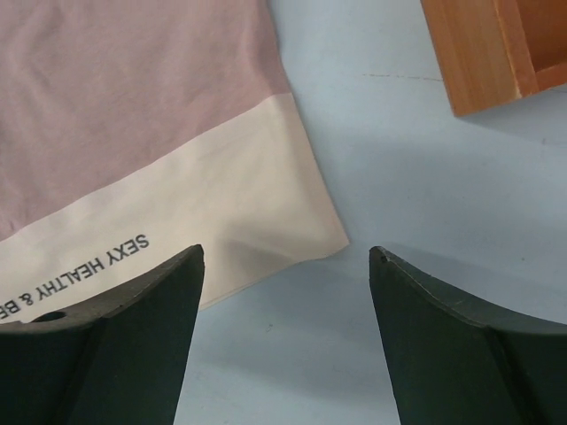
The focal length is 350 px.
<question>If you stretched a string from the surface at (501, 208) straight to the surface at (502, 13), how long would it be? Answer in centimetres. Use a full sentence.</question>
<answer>The straight-line distance between the surface at (501, 208) and the surface at (502, 13) is 9 cm.</answer>
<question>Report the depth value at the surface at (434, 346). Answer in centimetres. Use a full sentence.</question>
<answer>The distance from the camera to the surface at (434, 346) is 8 cm.</answer>
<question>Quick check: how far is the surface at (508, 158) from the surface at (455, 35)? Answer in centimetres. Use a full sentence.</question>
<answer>The actual distance between the surface at (508, 158) and the surface at (455, 35) is close to 7 cm.</answer>
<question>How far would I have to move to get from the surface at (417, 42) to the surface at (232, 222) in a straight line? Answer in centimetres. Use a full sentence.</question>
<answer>The real-world distance between the surface at (417, 42) and the surface at (232, 222) is approximately 13 cm.</answer>
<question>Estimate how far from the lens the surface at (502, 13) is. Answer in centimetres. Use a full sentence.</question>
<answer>In this image, the depth of the surface at (502, 13) is roughly 12 cm.</answer>
